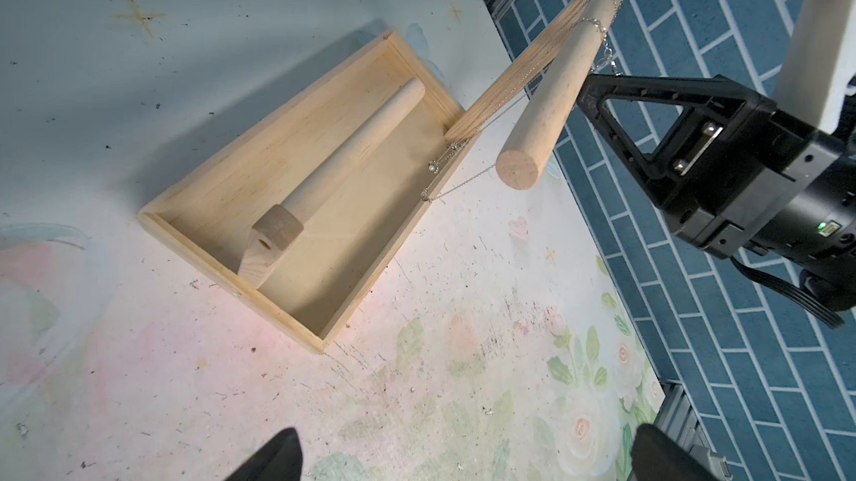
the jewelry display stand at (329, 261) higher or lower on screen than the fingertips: higher
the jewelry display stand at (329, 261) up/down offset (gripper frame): 7.1 centimetres down
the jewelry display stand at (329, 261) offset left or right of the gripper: 12.8 centimetres to the left
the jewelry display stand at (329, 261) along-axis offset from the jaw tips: 20.9 centimetres
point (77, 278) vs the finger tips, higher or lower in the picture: higher
